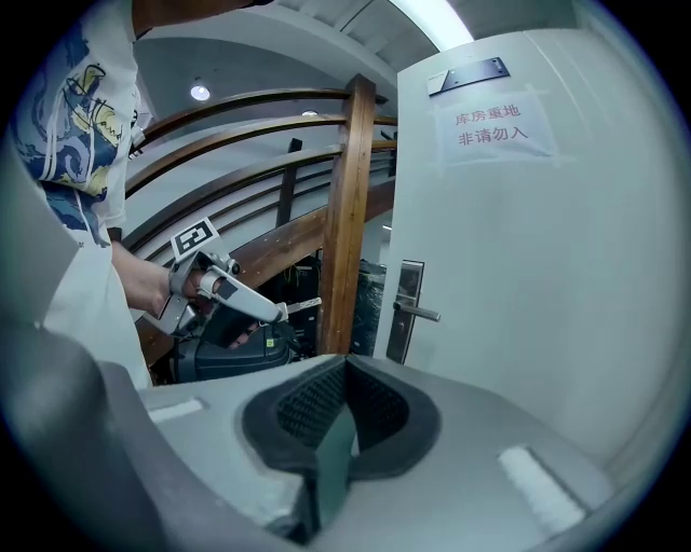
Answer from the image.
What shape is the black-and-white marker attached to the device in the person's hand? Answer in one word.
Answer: Square
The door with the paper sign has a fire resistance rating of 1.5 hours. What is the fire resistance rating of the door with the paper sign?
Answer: The door's fire resistance rating is 1.5 hours.
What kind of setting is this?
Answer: Indoors, by a storeroom door
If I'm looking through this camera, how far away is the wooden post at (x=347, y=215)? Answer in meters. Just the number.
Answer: 0.755
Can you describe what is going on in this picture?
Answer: A fisheye view from a gripper shows a pale door with a paper sign in red Chinese characters, beside a curved wooden railing. On the left, a person in a white top with a colourful print holds a grey hand-held device. Dark items can be seen behind the railing.
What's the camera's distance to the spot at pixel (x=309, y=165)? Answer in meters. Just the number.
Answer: 2.026
